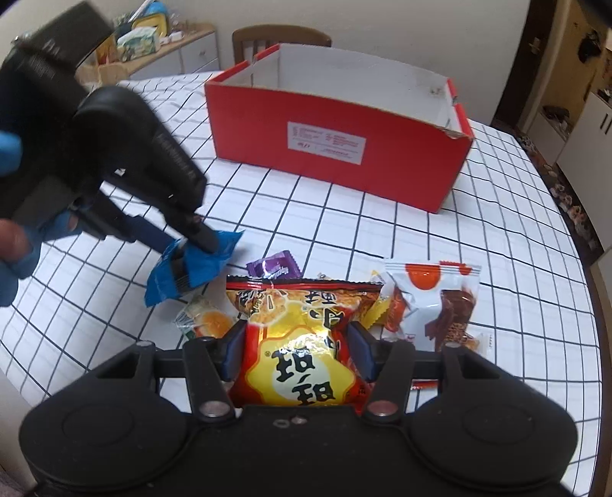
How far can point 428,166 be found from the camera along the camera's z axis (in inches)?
9.59

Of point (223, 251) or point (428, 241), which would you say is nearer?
point (223, 251)

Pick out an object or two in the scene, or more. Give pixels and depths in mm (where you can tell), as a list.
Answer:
- white-and-orange packet [436, 302]: 163 mm
- red-and-yellow snack bag [302, 344]: 116 mm
- purple candy wrapper [274, 266]: 237 mm
- wooden chair [281, 38]: 870 mm
- orange-printed packet [209, 319]
- open red box [337, 145]: 263 mm

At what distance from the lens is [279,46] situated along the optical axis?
0.354 metres

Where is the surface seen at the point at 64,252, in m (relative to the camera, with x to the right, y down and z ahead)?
(-0.272, -0.010, 0.245)

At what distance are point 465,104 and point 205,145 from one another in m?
1.164

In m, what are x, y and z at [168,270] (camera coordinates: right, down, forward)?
(-0.091, 0.006, 0.181)

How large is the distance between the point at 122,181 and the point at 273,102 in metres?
0.180

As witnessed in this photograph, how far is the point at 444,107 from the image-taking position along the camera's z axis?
0.316 metres

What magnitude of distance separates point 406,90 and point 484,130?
0.224 metres

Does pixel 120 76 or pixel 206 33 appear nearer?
pixel 120 76

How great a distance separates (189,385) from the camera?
2.56 inches

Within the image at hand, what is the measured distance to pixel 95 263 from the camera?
0.240m

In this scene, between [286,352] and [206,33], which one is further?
[206,33]

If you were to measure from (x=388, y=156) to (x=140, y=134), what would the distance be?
0.735 feet

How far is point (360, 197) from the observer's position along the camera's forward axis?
0.299 m

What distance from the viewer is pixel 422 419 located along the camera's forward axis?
0.051m

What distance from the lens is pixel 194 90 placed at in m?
0.472
